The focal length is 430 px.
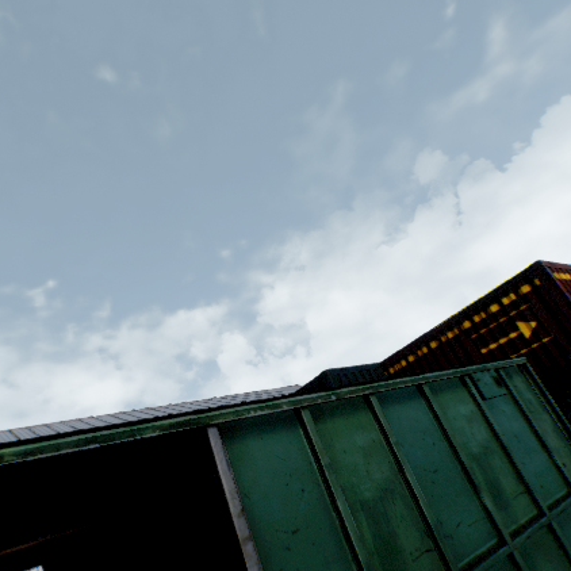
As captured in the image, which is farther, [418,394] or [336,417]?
[418,394]

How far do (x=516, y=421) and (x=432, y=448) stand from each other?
1786 mm

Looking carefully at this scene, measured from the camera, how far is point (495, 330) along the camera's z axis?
1206 cm

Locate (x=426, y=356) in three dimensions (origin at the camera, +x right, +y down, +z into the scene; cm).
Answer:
(426, 225, 1351)

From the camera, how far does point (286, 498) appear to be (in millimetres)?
2943

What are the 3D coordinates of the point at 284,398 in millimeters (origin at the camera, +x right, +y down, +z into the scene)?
(-17, 926, 3446)

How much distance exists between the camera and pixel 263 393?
52737 mm

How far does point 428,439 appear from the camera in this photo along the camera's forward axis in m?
4.19

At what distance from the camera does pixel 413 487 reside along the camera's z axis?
11.9 feet

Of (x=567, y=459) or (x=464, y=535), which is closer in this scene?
(x=464, y=535)

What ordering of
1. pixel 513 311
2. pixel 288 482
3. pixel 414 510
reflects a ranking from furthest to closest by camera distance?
pixel 513 311 > pixel 414 510 > pixel 288 482

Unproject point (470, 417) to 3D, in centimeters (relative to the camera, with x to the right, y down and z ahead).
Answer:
(199, 146, 481)

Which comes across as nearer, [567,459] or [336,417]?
[336,417]

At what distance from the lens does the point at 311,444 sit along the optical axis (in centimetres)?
332

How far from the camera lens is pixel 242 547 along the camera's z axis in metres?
2.52

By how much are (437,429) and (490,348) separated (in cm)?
875

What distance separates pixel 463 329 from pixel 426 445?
30.8 feet

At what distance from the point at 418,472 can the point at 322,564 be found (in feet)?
4.60

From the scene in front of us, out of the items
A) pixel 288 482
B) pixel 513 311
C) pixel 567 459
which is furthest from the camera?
pixel 513 311

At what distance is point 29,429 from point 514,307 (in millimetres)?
39220

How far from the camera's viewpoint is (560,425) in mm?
5857

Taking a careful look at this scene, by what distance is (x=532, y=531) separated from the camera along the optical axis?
4186 millimetres

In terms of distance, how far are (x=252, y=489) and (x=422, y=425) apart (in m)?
2.11
